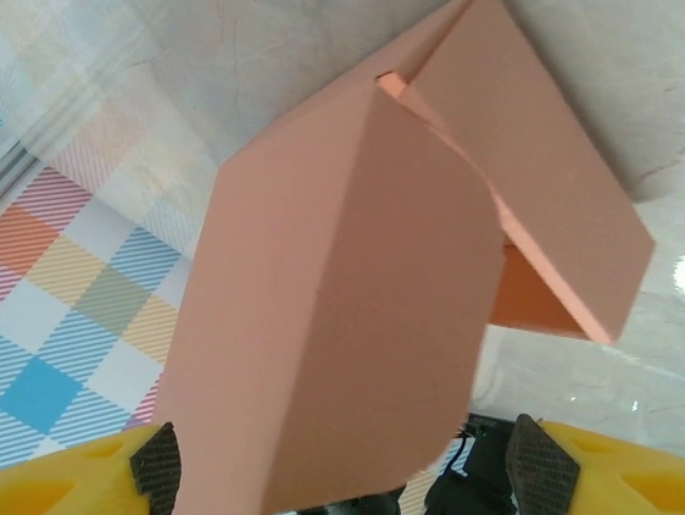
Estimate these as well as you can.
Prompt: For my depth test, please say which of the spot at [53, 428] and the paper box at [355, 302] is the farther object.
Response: the spot at [53, 428]

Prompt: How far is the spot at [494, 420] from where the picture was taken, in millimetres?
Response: 568 millimetres

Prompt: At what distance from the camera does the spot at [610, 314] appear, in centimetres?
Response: 14.3 centimetres

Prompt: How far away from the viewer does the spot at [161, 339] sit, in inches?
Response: 30.8 inches

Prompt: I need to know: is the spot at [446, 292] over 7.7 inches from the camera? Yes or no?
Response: no

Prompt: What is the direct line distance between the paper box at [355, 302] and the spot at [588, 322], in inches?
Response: 3.1 inches

